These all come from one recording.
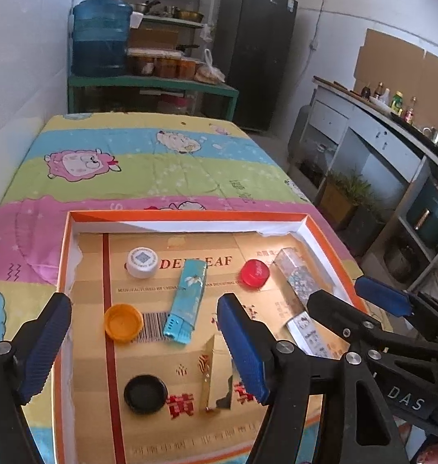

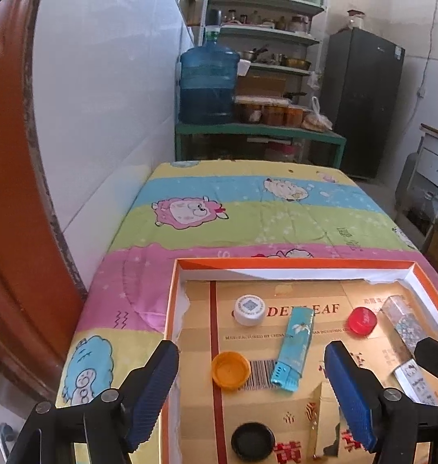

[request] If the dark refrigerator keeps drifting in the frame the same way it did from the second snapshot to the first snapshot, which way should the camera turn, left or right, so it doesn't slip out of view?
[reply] Left
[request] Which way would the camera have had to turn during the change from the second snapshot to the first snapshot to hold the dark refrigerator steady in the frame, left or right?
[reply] Left
